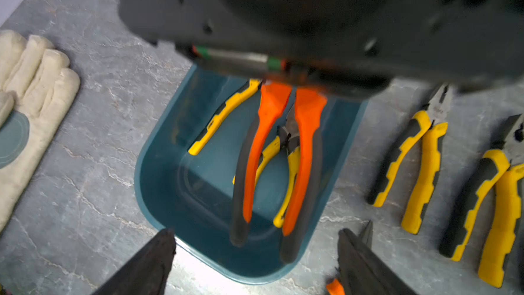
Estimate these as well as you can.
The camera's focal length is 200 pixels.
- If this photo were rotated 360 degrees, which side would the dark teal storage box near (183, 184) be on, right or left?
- left
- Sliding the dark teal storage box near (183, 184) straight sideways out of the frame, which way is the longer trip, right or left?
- right
